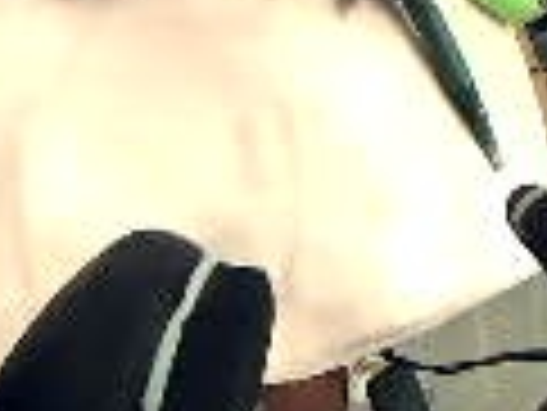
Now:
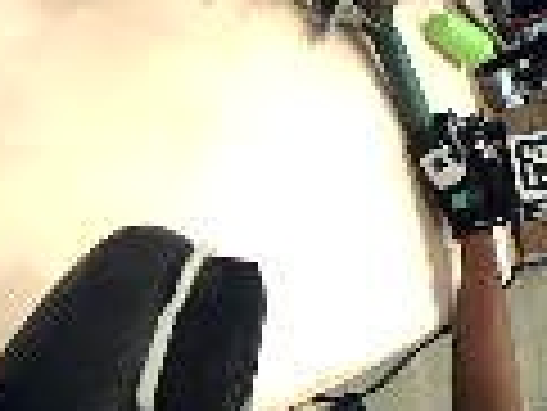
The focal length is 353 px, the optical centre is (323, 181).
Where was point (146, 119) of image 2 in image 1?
[184, 105]
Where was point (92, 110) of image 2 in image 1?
[133, 102]
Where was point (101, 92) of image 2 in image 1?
[140, 85]
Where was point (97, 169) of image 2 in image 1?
[141, 154]
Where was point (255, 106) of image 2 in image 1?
[287, 82]
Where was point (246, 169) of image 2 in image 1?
[282, 143]
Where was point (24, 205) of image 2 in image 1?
[79, 191]
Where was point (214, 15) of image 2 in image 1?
[242, 0]
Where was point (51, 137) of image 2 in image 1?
[99, 130]
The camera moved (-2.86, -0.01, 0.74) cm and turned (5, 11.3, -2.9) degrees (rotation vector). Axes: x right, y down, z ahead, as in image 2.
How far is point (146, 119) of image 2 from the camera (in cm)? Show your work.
Match in image 1: (184, 105)
Lens distortion: too large to triangulate
Estimated depth ≈ 21.8 cm
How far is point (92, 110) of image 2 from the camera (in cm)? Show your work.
Match in image 1: (133, 102)
Lens distortion: too large to triangulate
Estimated depth ≈ 19.5 cm
